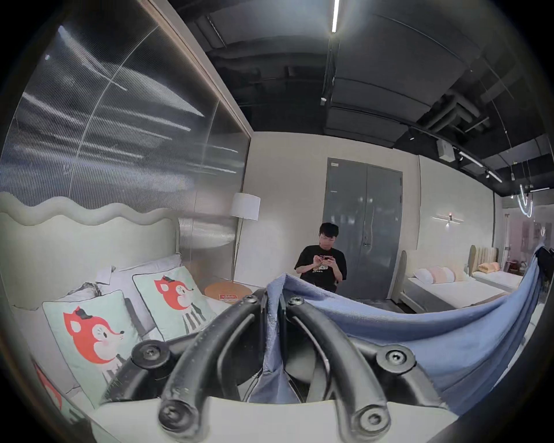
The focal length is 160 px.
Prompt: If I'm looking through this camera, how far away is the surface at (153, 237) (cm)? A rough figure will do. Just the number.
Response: 94

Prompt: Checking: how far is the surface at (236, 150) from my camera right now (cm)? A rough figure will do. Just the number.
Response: 231

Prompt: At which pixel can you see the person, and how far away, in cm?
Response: (321, 263), 147 cm

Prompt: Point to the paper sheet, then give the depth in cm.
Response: Paper sheet not found

